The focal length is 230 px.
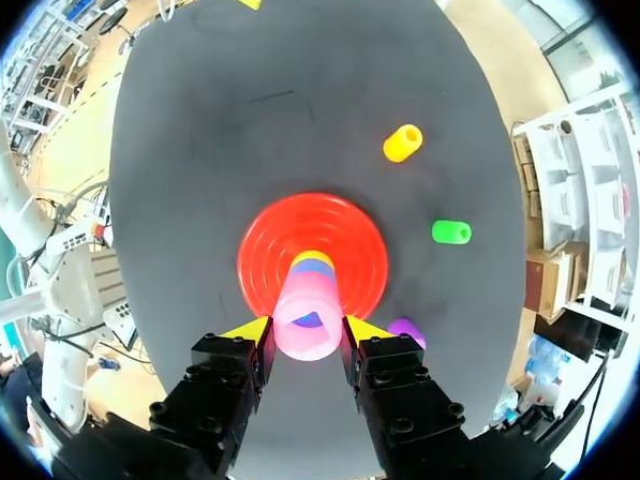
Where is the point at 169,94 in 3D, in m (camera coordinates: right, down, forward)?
(-0.232, -0.226, 0.239)

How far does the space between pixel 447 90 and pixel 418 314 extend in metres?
0.325

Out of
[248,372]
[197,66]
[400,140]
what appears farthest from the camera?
[197,66]

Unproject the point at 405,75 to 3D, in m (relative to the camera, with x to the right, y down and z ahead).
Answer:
(0.122, -0.230, 0.239)

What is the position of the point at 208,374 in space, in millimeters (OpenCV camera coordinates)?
(-40, 49, 64)

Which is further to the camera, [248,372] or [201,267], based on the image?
[201,267]

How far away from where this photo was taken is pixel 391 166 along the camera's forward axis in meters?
0.253

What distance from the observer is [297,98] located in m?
0.244

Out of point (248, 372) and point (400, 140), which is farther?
point (400, 140)

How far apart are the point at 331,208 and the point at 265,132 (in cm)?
12.6

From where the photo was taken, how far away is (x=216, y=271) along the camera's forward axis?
265 mm

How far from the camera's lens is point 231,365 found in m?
0.068

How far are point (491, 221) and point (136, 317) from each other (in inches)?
22.80

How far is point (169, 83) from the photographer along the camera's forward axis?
0.237 metres

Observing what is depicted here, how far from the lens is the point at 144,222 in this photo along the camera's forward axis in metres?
0.258

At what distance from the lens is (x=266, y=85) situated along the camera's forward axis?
242 mm

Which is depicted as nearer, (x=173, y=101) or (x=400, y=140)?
(x=400, y=140)

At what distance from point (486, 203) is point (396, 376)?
298 millimetres

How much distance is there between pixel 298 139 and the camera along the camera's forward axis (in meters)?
0.250

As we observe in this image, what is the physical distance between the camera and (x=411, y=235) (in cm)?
26.1

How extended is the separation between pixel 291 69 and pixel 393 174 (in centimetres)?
19.8

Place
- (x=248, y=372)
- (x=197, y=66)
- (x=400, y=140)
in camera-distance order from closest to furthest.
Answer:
(x=248, y=372) → (x=400, y=140) → (x=197, y=66)

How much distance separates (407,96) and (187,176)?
1.023 ft
